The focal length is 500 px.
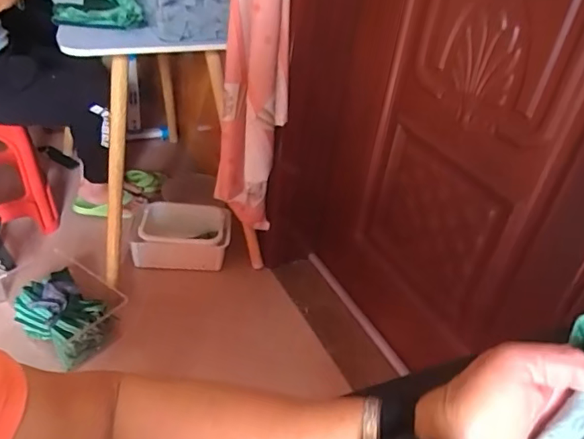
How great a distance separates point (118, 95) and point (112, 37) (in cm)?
14.6

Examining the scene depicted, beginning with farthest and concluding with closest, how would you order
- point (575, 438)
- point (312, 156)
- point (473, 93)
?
1. point (312, 156)
2. point (473, 93)
3. point (575, 438)

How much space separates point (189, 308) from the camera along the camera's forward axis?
1575 millimetres

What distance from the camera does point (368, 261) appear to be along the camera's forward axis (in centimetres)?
149.8

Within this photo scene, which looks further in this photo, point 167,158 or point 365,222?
point 167,158

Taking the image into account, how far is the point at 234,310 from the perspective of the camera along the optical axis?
1564mm

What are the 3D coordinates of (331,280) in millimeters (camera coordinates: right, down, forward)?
(130, 202, 1661)

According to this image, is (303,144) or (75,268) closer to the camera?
(75,268)

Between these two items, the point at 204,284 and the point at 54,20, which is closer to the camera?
the point at 54,20

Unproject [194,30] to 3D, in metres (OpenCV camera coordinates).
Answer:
(-0.231, -0.446, 1.194)

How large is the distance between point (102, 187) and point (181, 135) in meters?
0.681

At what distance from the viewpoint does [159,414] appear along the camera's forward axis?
1.012ft

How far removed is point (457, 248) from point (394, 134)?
33.1 cm

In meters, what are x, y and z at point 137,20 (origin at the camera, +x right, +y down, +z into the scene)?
(-0.371, -0.476, 1.210)

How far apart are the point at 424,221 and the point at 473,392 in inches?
39.63

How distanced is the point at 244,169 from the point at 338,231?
0.413 m

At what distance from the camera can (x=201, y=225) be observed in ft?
5.527

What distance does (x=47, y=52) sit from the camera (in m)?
1.369

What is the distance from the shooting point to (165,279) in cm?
159.6

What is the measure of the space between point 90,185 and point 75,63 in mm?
433

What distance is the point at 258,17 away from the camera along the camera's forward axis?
114.4 centimetres

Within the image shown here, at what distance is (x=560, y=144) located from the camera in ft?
2.865

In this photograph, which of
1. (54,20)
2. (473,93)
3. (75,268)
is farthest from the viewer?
(75,268)
